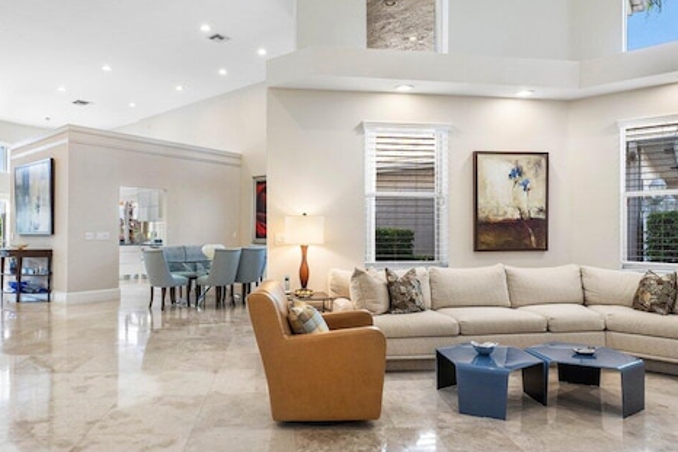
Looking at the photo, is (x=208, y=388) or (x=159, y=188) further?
(x=159, y=188)

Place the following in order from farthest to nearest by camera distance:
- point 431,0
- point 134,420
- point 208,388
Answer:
point 431,0
point 208,388
point 134,420

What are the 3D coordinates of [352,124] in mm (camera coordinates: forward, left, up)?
(5419, -141, 1155)

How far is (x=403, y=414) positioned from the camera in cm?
320

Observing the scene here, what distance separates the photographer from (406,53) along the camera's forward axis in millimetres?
5106

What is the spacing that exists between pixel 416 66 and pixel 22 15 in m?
5.82

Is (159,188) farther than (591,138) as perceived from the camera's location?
Yes

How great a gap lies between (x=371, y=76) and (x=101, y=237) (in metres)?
5.96

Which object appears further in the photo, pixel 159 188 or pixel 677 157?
pixel 159 188

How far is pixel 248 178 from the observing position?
10.4 metres

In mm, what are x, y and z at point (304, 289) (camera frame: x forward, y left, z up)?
(4980, 380, -696)

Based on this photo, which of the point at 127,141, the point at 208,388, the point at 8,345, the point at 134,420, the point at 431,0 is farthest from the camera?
the point at 127,141

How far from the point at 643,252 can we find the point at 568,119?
5.77ft

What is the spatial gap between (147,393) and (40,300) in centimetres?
580

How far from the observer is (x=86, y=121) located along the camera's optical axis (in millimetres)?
13048

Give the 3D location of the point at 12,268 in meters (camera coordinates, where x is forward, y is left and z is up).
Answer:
(8.64, 6.36, -0.82)

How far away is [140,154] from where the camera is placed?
8835mm

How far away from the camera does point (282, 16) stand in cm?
715

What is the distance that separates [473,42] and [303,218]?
9.52 ft

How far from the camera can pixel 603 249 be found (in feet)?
18.4

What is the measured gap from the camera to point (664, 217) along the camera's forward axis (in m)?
5.35

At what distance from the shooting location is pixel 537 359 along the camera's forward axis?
3.41 meters

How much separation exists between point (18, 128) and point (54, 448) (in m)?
13.7
